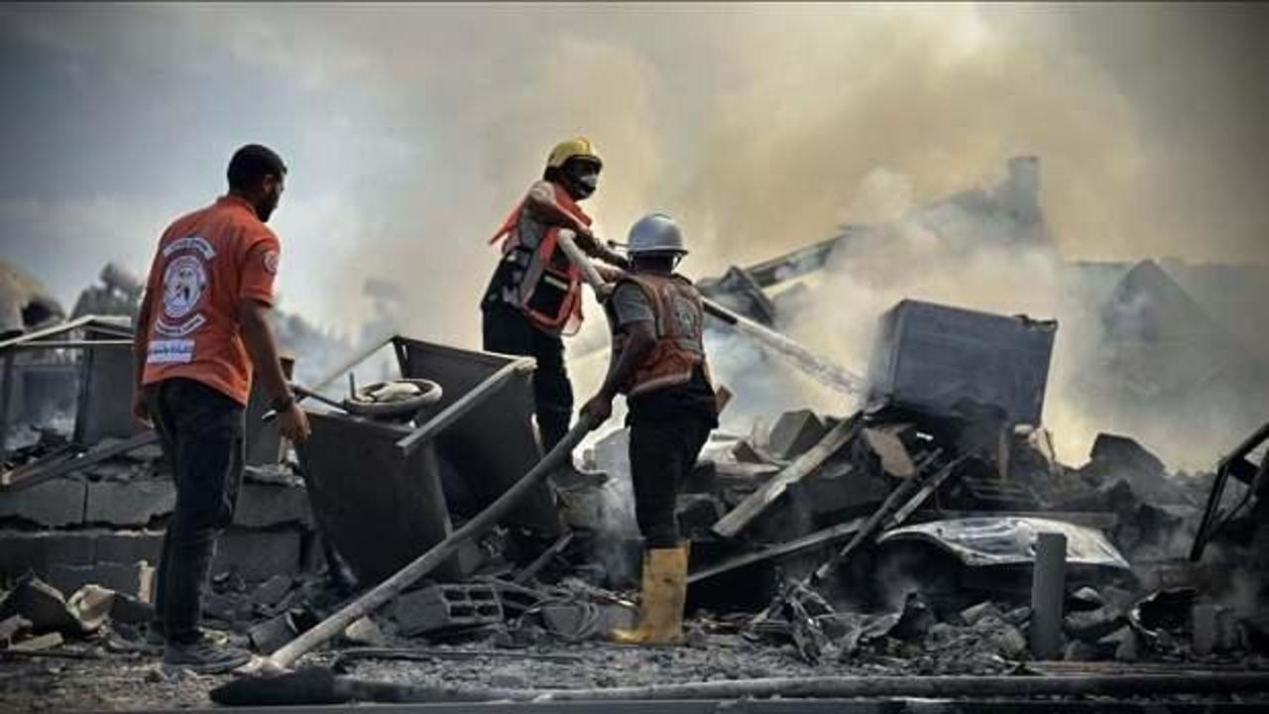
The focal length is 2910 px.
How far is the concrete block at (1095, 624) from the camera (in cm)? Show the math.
Edges: (1064, 630), (1128, 618)
Real size: about 28.8 cm
Apparent size = sqrt((1128 - 1064)^2 + (630 - 618)^2) = 65 px
Distance = focal length * real size / apparent size = 2910 * 28.8 / 65 = 1289.4 cm
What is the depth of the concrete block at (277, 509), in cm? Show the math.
Edges: (236, 507), (311, 511)
Real size: about 38.2 cm
Apparent size = sqrt((311 - 236)^2 + (511 - 507)^2) = 75 px
Distance = focal length * real size / apparent size = 2910 * 38.2 / 75 = 1482.2 cm
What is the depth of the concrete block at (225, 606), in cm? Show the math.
Edges: (202, 606), (248, 612)
Real size: about 21.6 cm
Apparent size = sqrt((248 - 202)^2 + (612 - 606)^2) = 46 px
Distance = focal length * real size / apparent size = 2910 * 21.6 / 46 = 1366.4 cm
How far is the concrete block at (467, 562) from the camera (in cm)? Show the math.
Edges: (468, 540), (468, 578)
Real size: about 18.1 cm
Apparent size = 578 - 540 = 38 px
Distance = focal length * real size / apparent size = 2910 * 18.1 / 38 = 1386.1 cm
